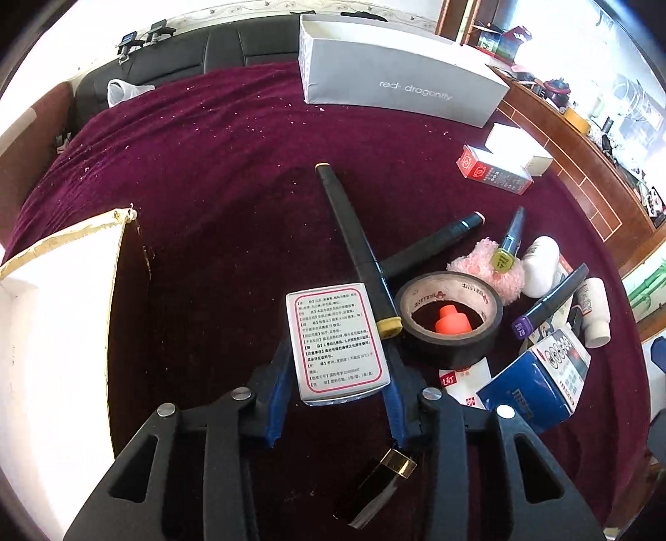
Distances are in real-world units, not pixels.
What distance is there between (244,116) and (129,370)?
0.280 metres

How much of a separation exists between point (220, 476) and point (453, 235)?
0.182 meters

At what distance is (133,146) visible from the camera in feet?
0.678

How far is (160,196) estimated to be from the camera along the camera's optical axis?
0.170 m

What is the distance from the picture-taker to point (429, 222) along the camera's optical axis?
0.185 meters

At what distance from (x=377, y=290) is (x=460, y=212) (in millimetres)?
133

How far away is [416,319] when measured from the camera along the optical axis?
142 millimetres

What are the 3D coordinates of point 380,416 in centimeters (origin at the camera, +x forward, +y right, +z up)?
(11.6, 2.4, -6.9)

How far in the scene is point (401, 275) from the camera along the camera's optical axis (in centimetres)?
14.8

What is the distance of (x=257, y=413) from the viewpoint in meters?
0.072

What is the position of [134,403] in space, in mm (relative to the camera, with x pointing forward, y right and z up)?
(82, -93, -57)

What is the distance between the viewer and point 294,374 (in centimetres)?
9.6

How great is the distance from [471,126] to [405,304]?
36.7cm

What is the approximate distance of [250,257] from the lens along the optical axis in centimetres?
15.1

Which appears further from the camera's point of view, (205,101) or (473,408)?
(205,101)

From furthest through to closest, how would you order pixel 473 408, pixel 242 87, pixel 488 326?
pixel 242 87
pixel 488 326
pixel 473 408

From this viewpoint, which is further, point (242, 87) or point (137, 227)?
point (242, 87)

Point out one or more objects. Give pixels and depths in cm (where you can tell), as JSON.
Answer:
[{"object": "maroon cloth", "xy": [217, 158], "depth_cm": 19.7}, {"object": "black tape roll", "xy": [451, 318], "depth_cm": 12.8}, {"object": "gold-capped dark tube", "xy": [383, 482], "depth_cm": 9.8}, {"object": "white open box", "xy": [54, 333]}, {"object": "pink puff", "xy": [485, 268], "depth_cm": 13.7}]
